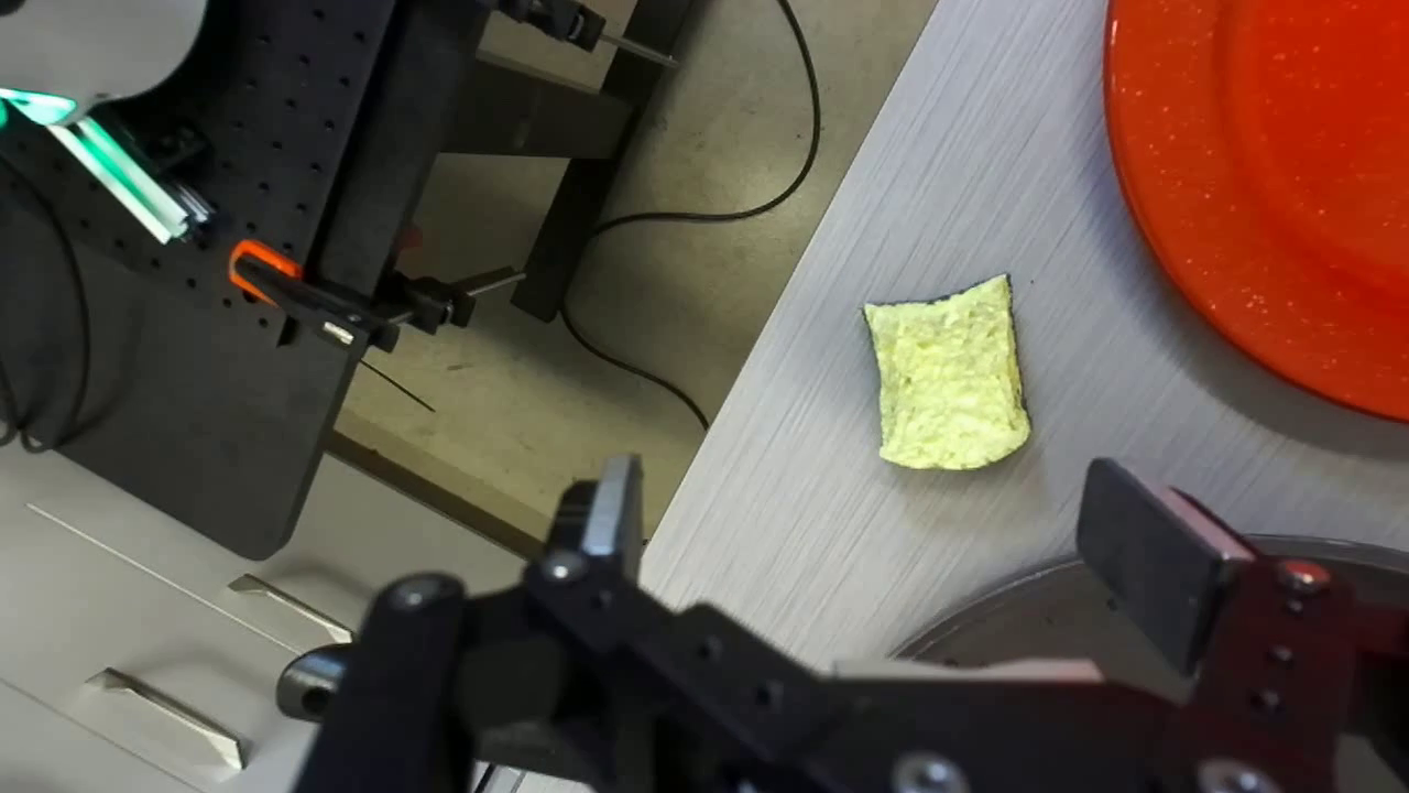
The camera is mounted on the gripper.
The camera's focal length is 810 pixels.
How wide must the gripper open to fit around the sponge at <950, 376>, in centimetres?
Approximately 5 centimetres.
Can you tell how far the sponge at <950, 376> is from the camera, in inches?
Approximately 12 inches.
